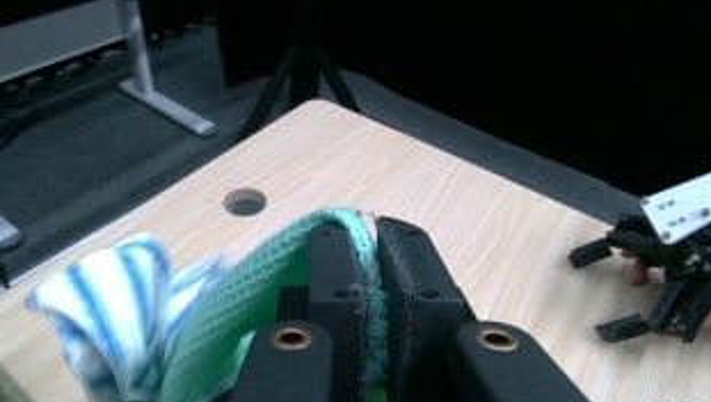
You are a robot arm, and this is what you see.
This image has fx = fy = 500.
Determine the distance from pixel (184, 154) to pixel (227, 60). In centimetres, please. ~35.0 centimetres.
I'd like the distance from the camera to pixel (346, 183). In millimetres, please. ~612 millimetres.
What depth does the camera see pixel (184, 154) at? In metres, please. ~1.661 metres.
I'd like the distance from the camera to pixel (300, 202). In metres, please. ~0.579 metres.
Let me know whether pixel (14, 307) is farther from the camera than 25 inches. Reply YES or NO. NO.
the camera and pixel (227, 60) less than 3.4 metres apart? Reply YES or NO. YES.
